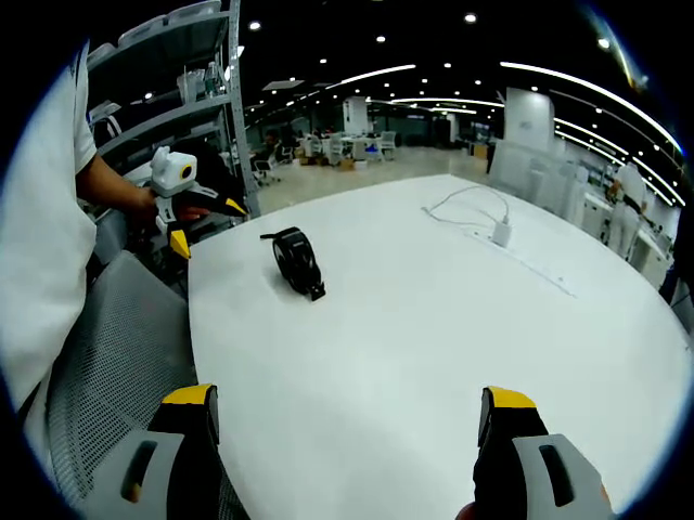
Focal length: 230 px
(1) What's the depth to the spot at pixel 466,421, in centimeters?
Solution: 17.0 centimeters
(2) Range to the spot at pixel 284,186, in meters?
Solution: 3.430 meters
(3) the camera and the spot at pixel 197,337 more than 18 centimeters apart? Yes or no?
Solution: yes
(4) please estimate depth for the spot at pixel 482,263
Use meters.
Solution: 0.371 meters
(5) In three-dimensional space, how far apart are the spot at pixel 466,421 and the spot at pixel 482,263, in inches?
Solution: 11.4 inches
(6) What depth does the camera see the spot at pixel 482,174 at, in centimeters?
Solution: 352.2 centimeters
